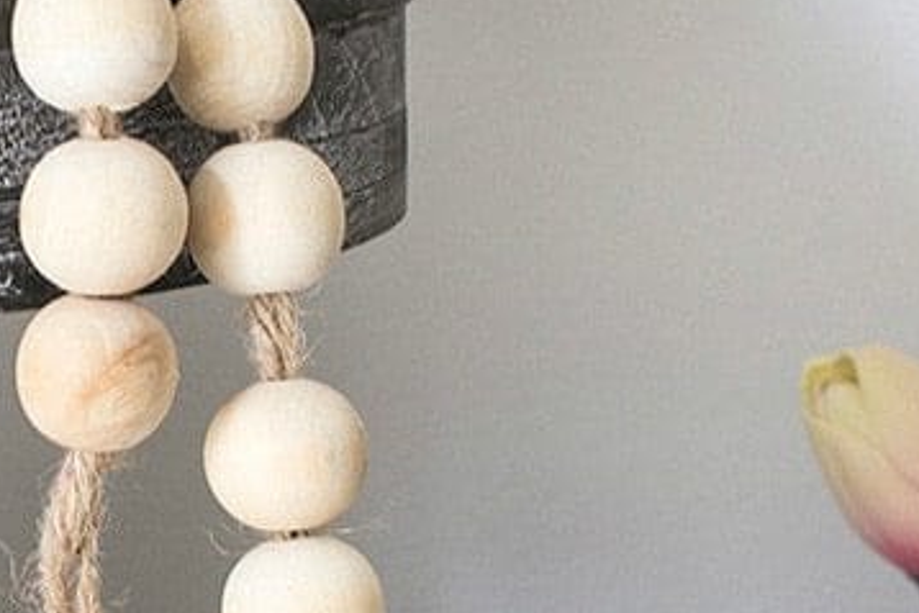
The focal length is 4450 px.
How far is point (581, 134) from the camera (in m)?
1.142
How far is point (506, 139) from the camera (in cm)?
114.0
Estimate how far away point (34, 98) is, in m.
0.645
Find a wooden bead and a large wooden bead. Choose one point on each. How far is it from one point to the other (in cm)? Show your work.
Wooden bead: at (103, 216), depth ≈ 62.6 cm
Large wooden bead: at (96, 373), depth ≈ 62.8 cm
Offset across the image ≈ 2.2 cm
Depth offset = 62.8 − 62.6 = 0.2 cm
Distance = √(offset across the image² + depth offset²) = √(2.2² + 0.2²) = 2.2 cm
